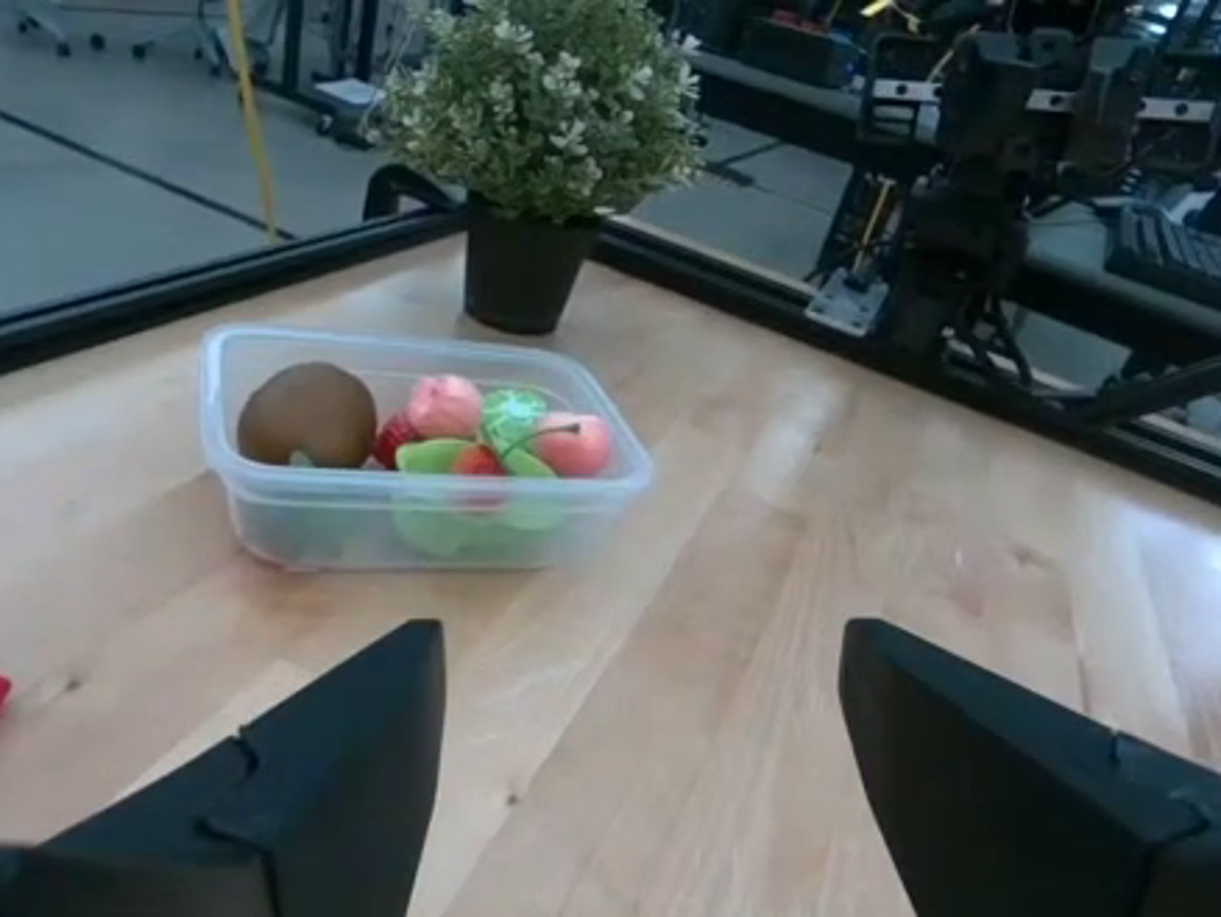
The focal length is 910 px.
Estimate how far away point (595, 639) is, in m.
0.352
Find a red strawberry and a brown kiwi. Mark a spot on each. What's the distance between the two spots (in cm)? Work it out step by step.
Red strawberry: pixel (400, 433), depth ≈ 38.8 cm
Brown kiwi: pixel (313, 408), depth ≈ 36.0 cm
Gap across the image ≈ 3.0 cm
Depth gap = 38.8 - 36.0 = 2.8 cm
Distance = √(gap across the image² + depth gap²) = √(3.0² + 2.8²) = 4.1 cm
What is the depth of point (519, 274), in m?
0.555
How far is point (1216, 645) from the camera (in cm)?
47.2
